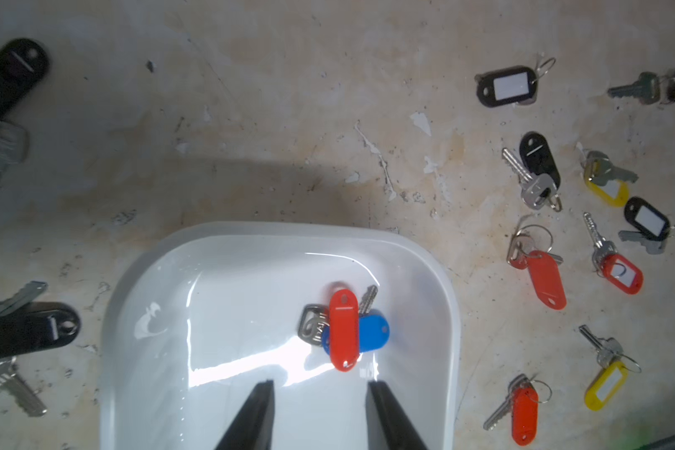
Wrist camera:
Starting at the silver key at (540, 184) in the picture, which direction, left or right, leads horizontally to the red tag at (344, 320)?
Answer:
Left.
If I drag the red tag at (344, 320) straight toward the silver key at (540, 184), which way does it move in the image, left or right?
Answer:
Right.
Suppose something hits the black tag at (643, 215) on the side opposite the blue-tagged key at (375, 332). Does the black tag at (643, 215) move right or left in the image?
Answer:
Left.
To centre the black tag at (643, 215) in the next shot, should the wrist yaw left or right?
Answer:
Right.
